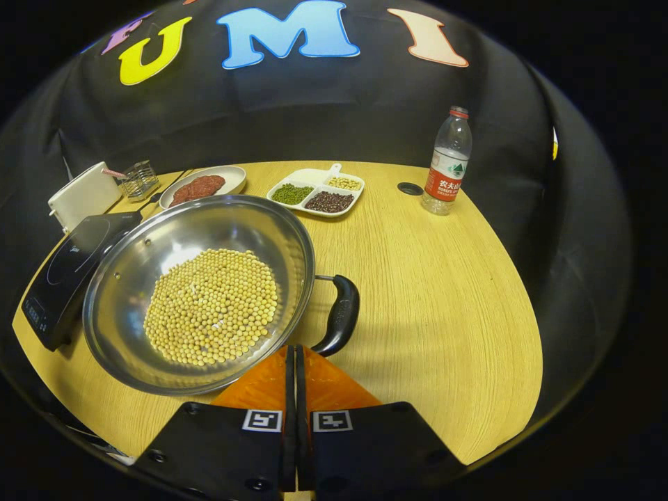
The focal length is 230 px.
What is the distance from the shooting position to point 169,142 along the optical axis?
505mm

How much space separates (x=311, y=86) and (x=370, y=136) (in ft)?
0.708

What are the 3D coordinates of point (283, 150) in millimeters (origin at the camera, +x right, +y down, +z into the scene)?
(-131, -321, 563)

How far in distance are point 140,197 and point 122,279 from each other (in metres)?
0.383

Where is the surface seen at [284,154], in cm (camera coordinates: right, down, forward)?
(-13.1, -31.2, 57.2)

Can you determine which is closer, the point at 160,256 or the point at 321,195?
the point at 160,256

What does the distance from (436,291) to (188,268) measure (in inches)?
12.88

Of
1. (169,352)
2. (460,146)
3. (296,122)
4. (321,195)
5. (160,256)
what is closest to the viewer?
(169,352)

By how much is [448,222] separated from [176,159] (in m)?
0.806

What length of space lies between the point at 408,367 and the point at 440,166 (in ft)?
1.103

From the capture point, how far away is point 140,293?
0.210 m

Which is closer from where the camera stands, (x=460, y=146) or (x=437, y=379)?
(x=437, y=379)

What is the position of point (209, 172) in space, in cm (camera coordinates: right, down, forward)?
(-30.9, -23.2, 48.0)

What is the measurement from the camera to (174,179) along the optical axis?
20.43 inches

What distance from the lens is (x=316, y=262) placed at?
0.296m

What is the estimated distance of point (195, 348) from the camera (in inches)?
7.01

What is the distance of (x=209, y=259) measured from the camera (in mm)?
268

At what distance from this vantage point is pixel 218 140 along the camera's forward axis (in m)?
0.529

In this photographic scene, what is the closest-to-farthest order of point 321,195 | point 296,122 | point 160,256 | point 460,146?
point 160,256 → point 460,146 → point 321,195 → point 296,122

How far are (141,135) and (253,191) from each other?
1.903 feet

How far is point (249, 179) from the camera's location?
489 millimetres

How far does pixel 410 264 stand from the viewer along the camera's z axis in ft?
0.961

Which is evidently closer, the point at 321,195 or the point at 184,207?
the point at 184,207
